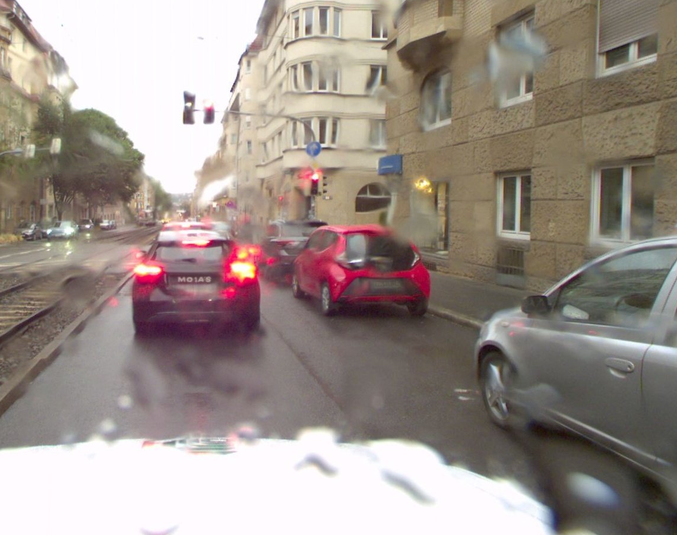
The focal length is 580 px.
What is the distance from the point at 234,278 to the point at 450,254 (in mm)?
9315

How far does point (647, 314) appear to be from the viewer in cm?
351

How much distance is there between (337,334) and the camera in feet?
31.2

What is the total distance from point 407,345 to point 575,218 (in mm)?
4105

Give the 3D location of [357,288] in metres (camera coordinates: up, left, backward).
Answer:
(-0.31, -0.20, -9.46)

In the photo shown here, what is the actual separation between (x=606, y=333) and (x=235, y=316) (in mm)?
4758

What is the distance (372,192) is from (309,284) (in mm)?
30609

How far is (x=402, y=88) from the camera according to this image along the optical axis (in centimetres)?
1884

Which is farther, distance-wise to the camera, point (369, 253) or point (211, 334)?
point (369, 253)

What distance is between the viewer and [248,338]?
25.2ft

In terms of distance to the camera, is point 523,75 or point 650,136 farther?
point 523,75

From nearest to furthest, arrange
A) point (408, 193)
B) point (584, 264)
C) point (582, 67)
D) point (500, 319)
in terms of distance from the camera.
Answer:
point (584, 264) < point (500, 319) < point (582, 67) < point (408, 193)

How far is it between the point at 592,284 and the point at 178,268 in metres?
4.94

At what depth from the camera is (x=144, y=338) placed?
23.9 feet

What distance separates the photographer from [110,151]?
5716cm

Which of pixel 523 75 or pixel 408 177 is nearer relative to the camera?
pixel 523 75

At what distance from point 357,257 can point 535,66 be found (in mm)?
5650

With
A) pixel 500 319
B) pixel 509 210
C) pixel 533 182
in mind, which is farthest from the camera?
pixel 509 210

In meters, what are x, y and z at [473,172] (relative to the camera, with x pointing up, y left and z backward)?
(2.25, -2.94, -14.77)

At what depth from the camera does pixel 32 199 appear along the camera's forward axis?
179 feet

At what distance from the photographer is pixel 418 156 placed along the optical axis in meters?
17.8

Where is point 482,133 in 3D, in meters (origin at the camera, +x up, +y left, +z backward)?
(3.05, -3.05, -14.29)

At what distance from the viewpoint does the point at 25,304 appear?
1049 cm
